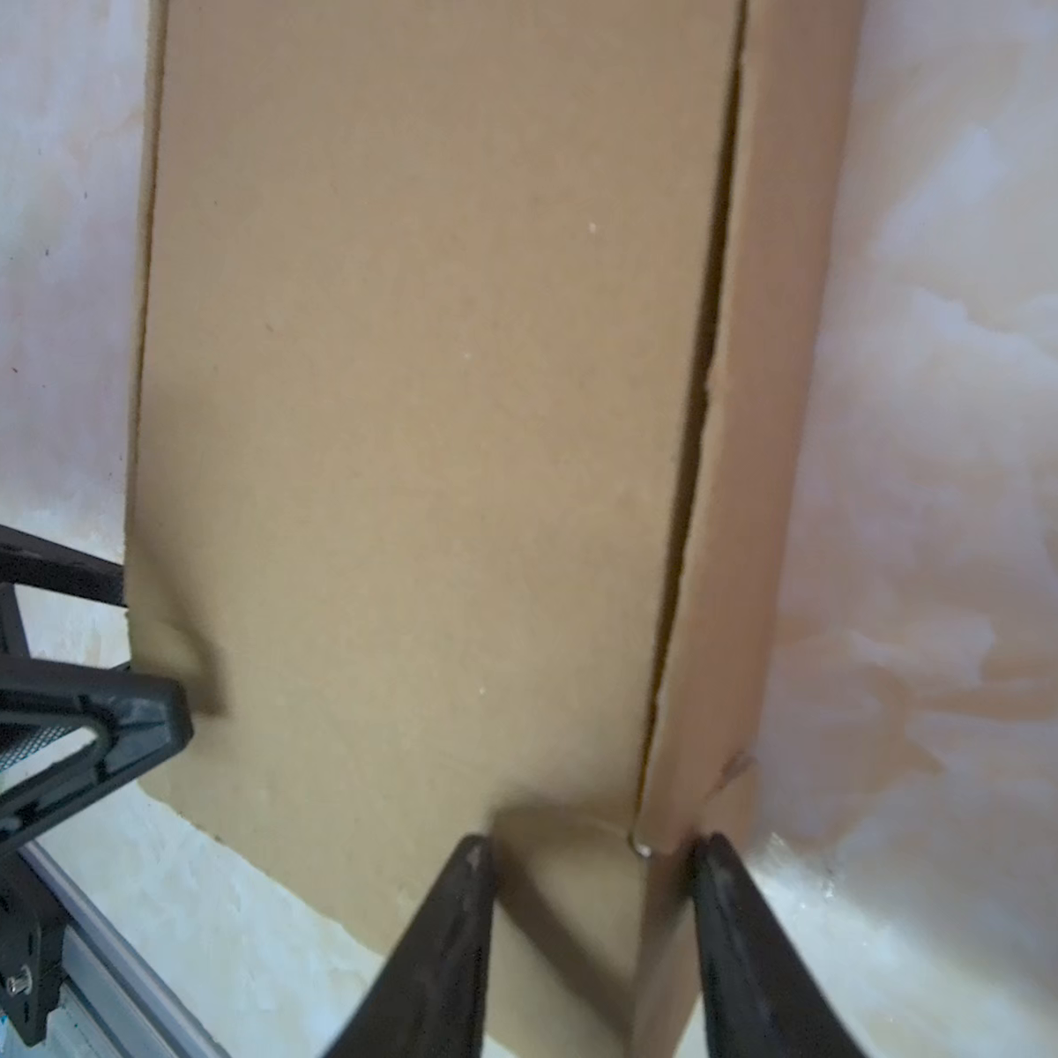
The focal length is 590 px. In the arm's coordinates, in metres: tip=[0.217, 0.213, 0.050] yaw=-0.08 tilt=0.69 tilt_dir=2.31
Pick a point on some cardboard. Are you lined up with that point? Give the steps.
Cardboard: pixel (491, 214)
Going straight down, the gripper lands at: (582, 870)
Offset right in the picture ~ -0.011 m
Offset up in the picture ~ 0.096 m
Picture right, in the arm's axes = (cos(yaw), sin(yaw)) = (cos(-0.08), sin(-0.08)) = (0.997, -0.080)
Picture up, in the arm's axes = (-sin(yaw), cos(yaw)) = (0.080, 0.997)
Move = offset right * picture right + offset up * picture up = -0.011 * (0.997, -0.080) + 0.096 * (0.080, 0.997) = (-0.003, 0.097) m
Goal = tip + move = (0.217, 0.213) + (-0.003, 0.097) = (0.214, 0.310) m
Distance to move = sqrt((-0.003)**2 + 0.097**2) = 0.097 m
Lined up (within 0.02 m)? 0.097 >= 0.02, so no
